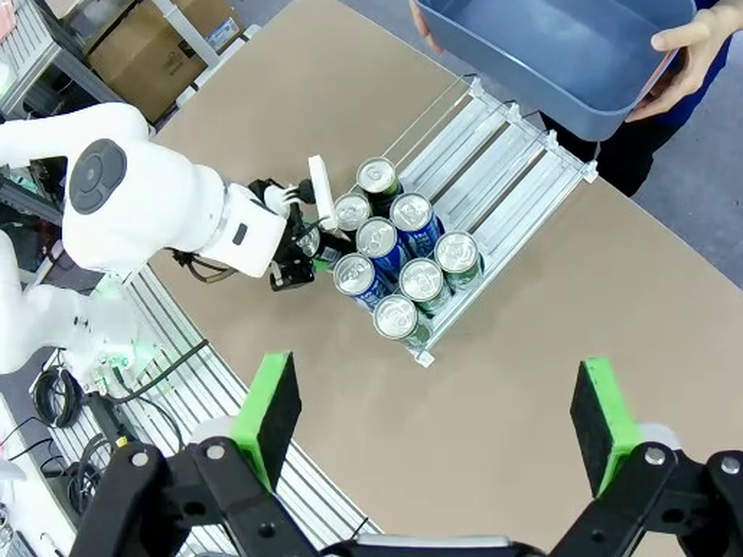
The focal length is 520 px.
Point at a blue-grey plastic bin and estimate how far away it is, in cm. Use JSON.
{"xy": [546, 7], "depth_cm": 60.0}
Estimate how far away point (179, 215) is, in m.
0.42
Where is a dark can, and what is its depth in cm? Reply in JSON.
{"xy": [414, 217], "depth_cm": 62.8}
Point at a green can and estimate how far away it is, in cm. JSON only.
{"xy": [459, 257], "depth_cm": 60.5}
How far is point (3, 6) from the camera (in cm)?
145.0
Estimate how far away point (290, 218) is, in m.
0.53
